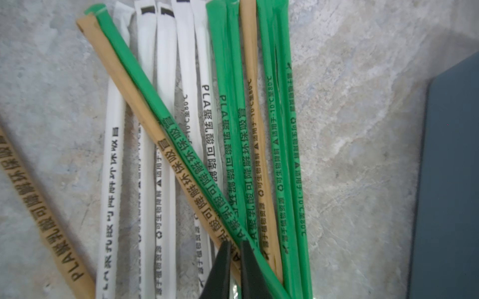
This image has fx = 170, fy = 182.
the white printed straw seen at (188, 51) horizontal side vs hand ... Left.
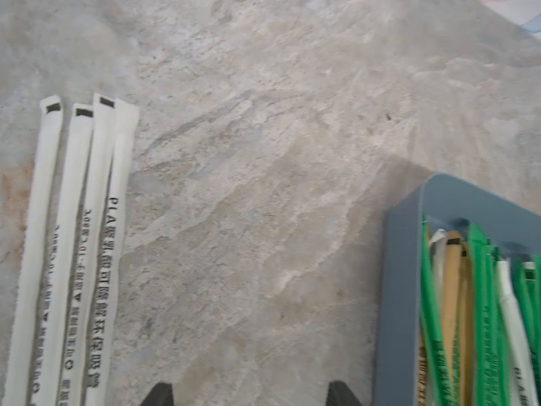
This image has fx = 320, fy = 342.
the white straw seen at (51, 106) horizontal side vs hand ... Left.
